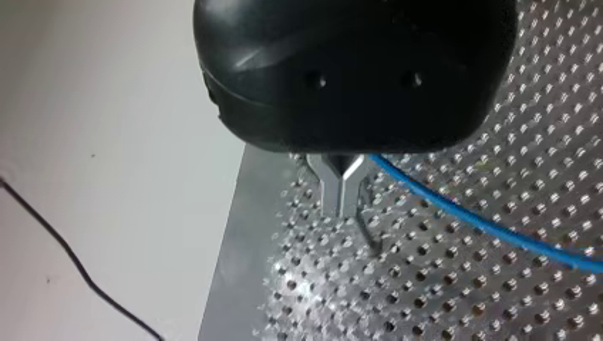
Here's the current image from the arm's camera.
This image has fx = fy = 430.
Q1. Estimate how far from the lens the spot at 144,115 is. Report lengths in cm. No need to be exact.
A1. 48 centimeters.

Q2. distance from camera to the spot at 226,237, in cm? No need to be exact.
A2. 39 centimeters.

Q3. The spot at 123,171 or the spot at 576,226, farther from camera?
A3. The spot at 123,171.

Q4. How far is the spot at 542,202 from where the picture was taken, in cm? No need to be exact.
A4. 33 centimeters.

Q5. What distance separates the spot at 566,178 from the camera, in cm? No need to be exact.
A5. 33 centimeters.

